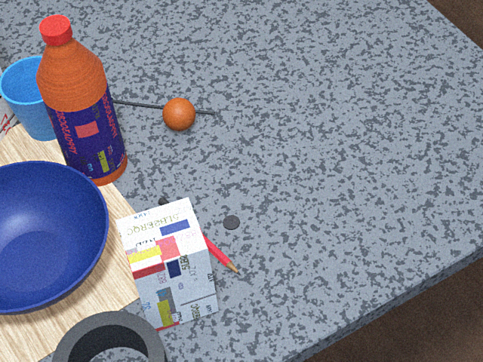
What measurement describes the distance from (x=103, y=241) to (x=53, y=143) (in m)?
0.213

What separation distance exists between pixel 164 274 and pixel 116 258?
0.146m

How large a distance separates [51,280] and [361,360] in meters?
0.945

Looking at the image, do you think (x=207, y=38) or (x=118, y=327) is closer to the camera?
(x=118, y=327)

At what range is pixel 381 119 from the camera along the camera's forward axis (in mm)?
1015

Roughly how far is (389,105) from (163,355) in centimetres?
42.7

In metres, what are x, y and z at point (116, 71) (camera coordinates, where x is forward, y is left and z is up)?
(1.092, 0.160, 0.141)

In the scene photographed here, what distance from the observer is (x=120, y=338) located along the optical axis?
840mm

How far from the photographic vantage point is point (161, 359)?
2.597 feet

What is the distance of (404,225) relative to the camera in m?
0.922

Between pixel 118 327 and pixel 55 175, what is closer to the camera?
pixel 118 327

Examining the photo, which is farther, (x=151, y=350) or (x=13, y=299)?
(x=13, y=299)

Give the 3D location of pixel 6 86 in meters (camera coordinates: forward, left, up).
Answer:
(0.992, 0.273, 0.110)

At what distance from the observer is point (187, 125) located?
1004 mm

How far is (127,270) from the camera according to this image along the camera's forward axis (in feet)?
2.975

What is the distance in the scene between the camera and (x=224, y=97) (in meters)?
1.053

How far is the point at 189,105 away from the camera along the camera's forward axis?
3.286ft

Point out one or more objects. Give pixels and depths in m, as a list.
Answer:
- coin (231, 222): 0.936 m
- ball (179, 114): 0.994 m
